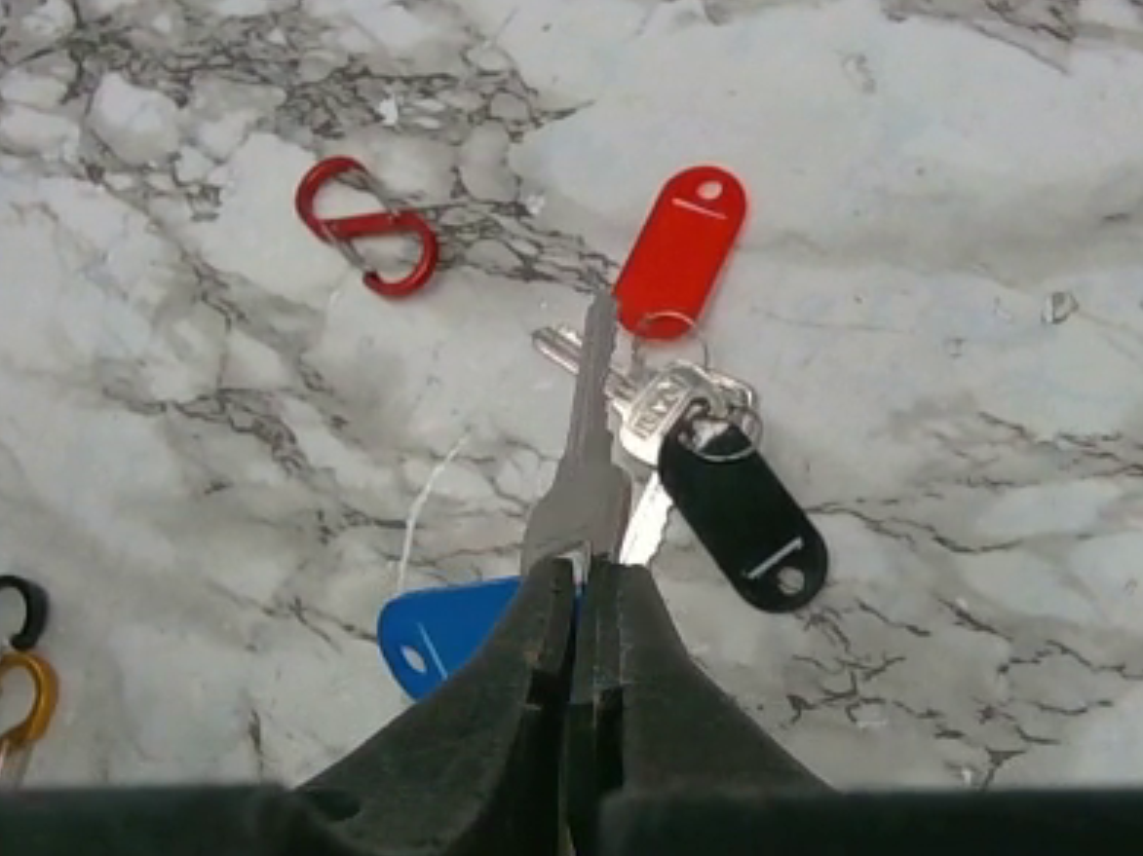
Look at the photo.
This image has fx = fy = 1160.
In this photo, which edge of the red-tagged key at (697, 217) faces toward the red clip at (384, 223): right or left?
Answer: left
After mirroring the image left-to-right, would the red-tagged key at (697, 217) sit to the right or left of the red clip at (384, 223)?
Answer: left
